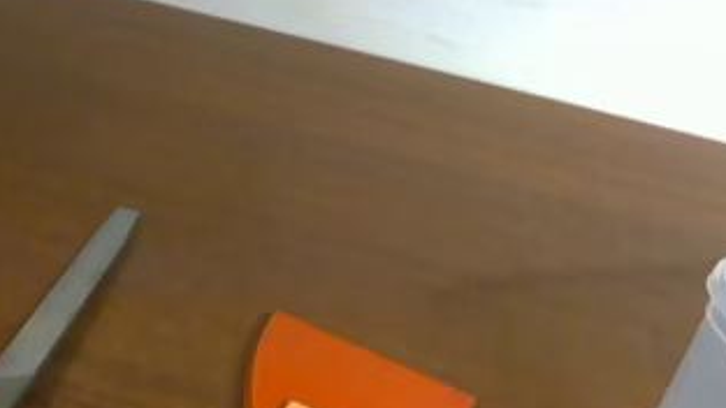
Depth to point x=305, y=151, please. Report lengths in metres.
Around 0.48 m
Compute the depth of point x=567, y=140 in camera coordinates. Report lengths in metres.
Around 0.56 m
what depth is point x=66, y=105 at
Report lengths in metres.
Around 0.48 m
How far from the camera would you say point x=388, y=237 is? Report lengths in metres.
Around 0.42 m
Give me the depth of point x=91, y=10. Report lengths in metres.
Around 0.61 m
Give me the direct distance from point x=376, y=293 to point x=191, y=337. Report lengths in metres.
Around 0.10 m
